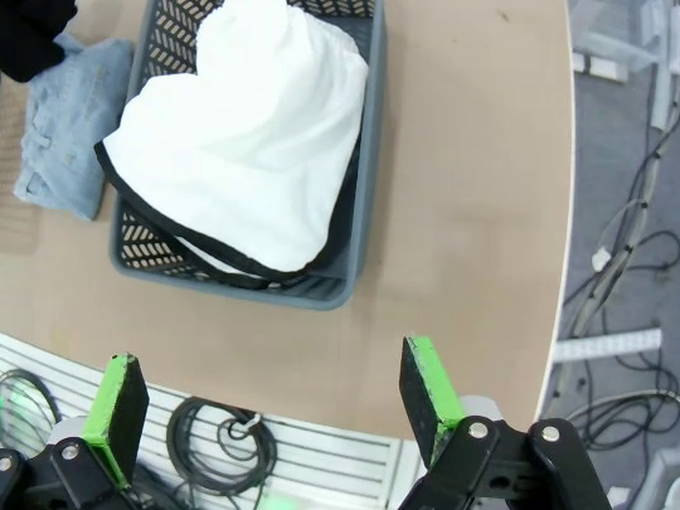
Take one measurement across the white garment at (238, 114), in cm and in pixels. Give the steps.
True span ≈ 16.4 cm
Opposite edges: (178, 74), (341, 181)
Span in the image = sqrt((341 - 178)^2 + (181 - 74)^2) = 195 px
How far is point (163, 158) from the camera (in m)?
0.330
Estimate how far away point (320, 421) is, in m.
0.467
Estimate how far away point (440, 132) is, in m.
0.433
